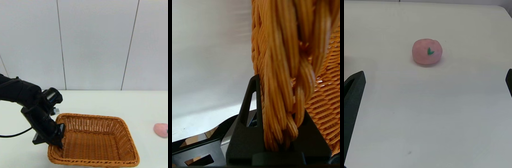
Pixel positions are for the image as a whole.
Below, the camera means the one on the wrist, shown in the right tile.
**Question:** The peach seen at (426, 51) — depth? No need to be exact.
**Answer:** 37 cm

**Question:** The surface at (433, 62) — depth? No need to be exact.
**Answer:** 39 cm

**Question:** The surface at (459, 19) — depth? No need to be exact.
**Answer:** 56 cm

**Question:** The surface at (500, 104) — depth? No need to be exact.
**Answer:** 32 cm

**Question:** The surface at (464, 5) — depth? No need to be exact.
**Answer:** 65 cm

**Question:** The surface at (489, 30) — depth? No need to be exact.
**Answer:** 52 cm

